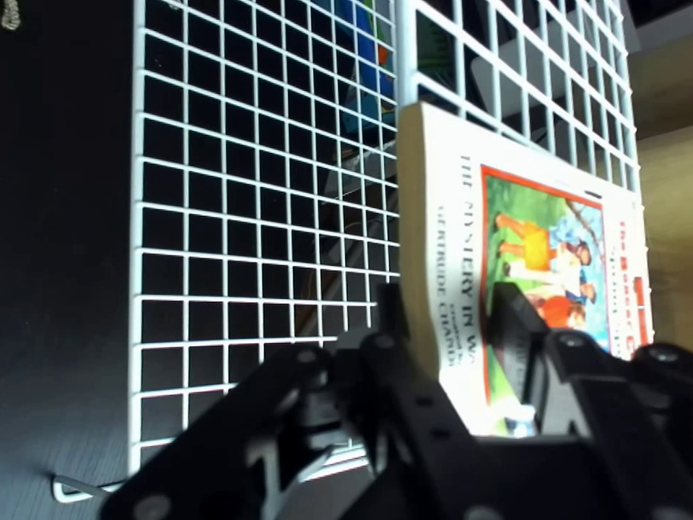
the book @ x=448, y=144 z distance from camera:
155 mm
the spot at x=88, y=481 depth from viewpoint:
441 mm
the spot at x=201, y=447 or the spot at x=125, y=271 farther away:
The spot at x=125, y=271
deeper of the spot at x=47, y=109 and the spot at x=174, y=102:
The spot at x=174, y=102
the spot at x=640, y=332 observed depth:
279 mm
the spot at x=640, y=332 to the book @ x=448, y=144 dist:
190 mm
